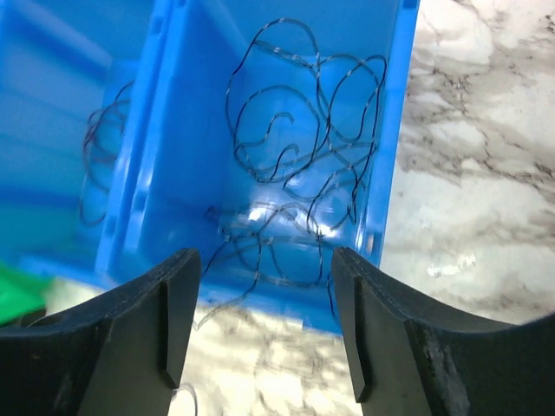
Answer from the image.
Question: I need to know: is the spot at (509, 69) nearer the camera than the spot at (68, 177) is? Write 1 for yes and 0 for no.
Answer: 1

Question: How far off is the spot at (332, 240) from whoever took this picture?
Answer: Roughly 11.4 inches from the viewpoint.

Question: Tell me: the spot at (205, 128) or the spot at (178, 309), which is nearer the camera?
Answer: The spot at (178, 309), it seems.

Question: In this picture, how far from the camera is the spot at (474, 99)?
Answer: I'd estimate 10.9 inches.

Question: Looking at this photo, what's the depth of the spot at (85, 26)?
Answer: Roughly 11.6 inches.

